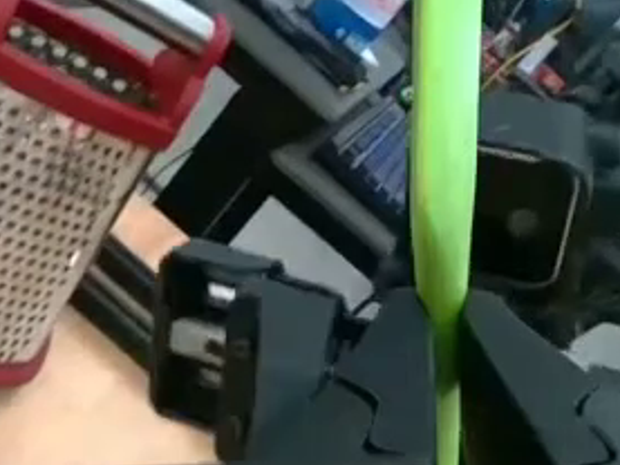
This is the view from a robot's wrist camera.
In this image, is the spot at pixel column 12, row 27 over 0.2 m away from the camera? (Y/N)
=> Y
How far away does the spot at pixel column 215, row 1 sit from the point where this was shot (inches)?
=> It's about 32.7 in away.
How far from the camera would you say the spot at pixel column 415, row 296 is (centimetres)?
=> The depth is 10.2 cm.
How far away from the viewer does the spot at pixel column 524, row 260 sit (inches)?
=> Looks like 8.1 in.
